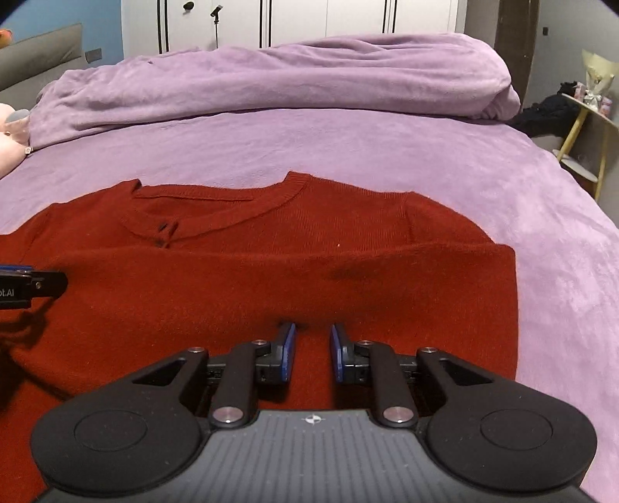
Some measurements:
Query: I need to know which is nearer the camera, the purple bed near (387, 147) or the rolled duvet near (271, 77).
A: the rolled duvet
B: the purple bed
Result: B
Query: Depth of pixel (68, 276) from the viewer?
A: 0.147 m
B: 0.071 m
C: 0.212 m
D: 0.103 m
Result: A
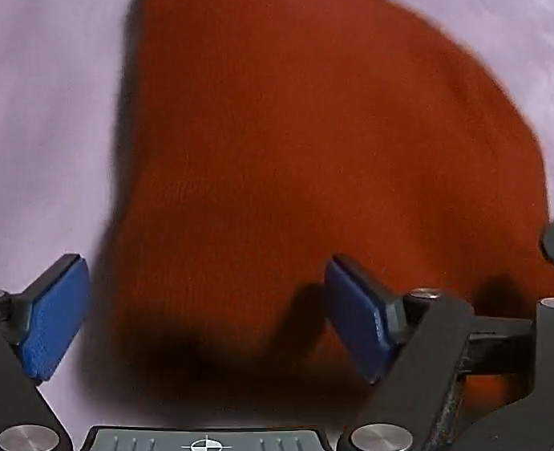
Query: I need to know which is nearer the camera, pixel (527, 186) or pixel (15, 99).
A: pixel (15, 99)
B: pixel (527, 186)
Result: A
Query: Depth of pixel (224, 54) from the viewer?
A: 0.211 m
B: 0.081 m
C: 0.131 m
Result: A
